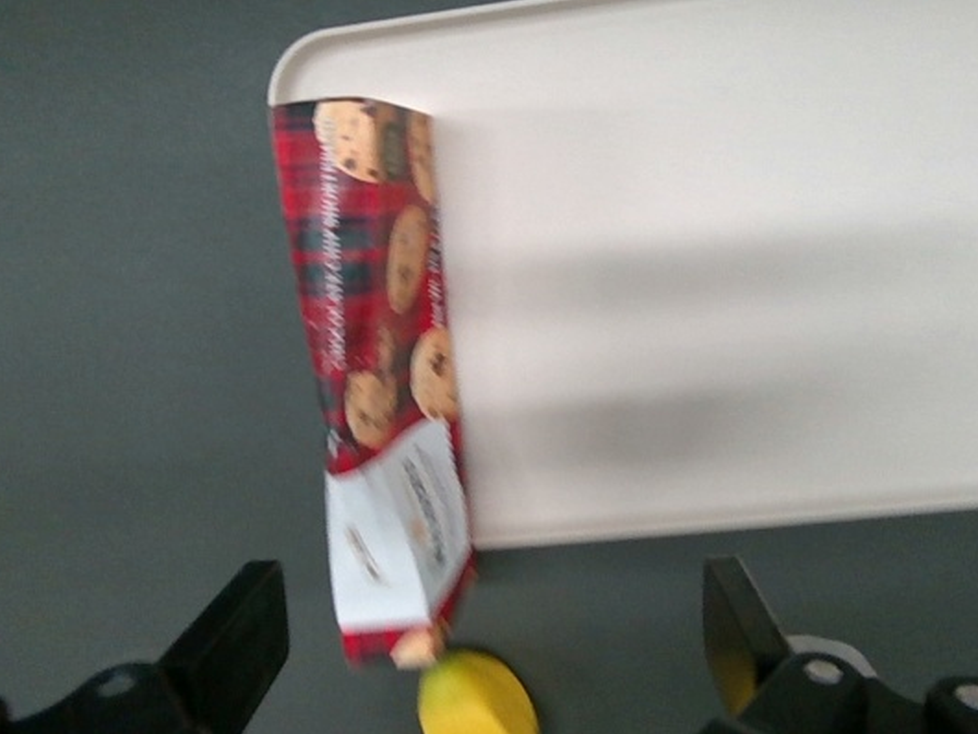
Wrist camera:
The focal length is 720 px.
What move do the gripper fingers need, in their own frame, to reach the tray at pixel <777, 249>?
Right 12.6 cm, then up 6.1 cm, then forward 19.2 cm.
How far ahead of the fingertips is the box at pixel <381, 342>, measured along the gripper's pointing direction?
14.0 cm.
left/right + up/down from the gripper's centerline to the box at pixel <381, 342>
Left 5.4 cm, then up 2.6 cm.
